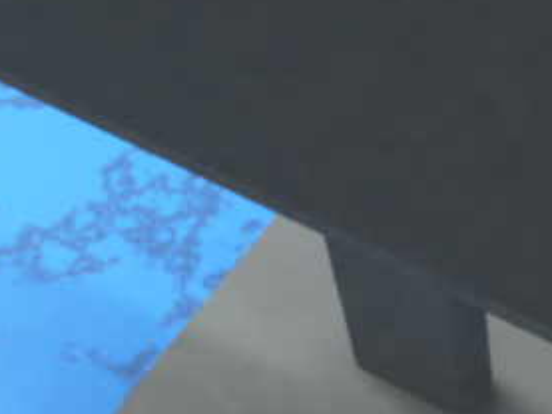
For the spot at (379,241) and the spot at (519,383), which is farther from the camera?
The spot at (519,383)
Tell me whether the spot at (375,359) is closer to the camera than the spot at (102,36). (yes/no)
No
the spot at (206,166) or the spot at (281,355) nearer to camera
The spot at (206,166)
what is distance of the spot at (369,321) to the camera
574 millimeters
